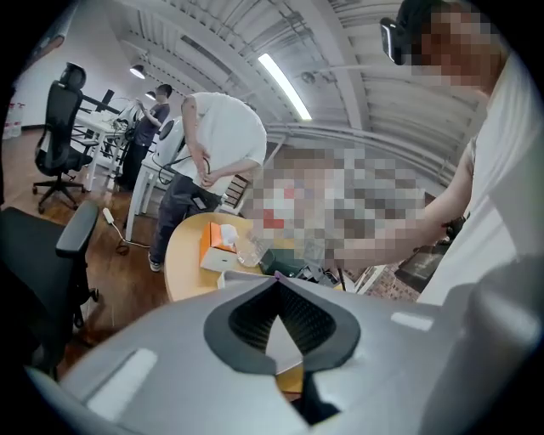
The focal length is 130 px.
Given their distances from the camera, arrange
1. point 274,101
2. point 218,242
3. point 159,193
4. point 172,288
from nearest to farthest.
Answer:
point 172,288, point 218,242, point 159,193, point 274,101

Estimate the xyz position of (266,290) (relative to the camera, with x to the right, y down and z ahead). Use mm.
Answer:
(-6, 57, 88)

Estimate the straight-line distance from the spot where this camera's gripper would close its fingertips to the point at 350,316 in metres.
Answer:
0.068

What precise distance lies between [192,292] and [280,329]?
9.13 inches

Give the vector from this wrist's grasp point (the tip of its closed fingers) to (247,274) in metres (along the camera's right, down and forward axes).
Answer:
(-0.090, 0.128, 0.255)

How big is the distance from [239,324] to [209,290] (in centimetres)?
27.9

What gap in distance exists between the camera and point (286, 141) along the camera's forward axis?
129.65 inches

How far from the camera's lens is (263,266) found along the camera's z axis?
19.03 inches

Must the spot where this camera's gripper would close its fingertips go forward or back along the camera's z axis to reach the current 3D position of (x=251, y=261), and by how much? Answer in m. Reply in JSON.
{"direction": "forward", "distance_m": 0.351}

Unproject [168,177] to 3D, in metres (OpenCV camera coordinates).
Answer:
(-0.846, -0.307, 0.831)

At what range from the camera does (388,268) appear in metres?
1.358

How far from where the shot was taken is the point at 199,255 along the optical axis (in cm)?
35.5

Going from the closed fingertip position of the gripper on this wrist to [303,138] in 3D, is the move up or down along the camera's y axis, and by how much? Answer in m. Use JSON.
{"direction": "up", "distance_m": 2.050}

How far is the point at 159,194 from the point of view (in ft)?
6.199

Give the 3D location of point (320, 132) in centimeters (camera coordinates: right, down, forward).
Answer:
(94.0, -173.4, 230.7)

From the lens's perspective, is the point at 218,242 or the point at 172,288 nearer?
the point at 172,288

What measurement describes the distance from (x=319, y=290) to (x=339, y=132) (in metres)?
2.865

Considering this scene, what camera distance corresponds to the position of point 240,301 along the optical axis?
6.7cm

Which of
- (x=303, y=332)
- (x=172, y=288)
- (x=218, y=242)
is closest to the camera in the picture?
(x=303, y=332)

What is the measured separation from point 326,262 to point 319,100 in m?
2.972

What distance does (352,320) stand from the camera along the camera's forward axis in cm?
4.5

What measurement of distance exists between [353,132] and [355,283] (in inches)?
94.60

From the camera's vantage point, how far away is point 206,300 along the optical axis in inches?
2.52

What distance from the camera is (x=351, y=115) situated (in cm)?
149.5

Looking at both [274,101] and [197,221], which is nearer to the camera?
[197,221]

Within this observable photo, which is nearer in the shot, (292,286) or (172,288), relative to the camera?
(292,286)

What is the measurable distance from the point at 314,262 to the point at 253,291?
0.305 m
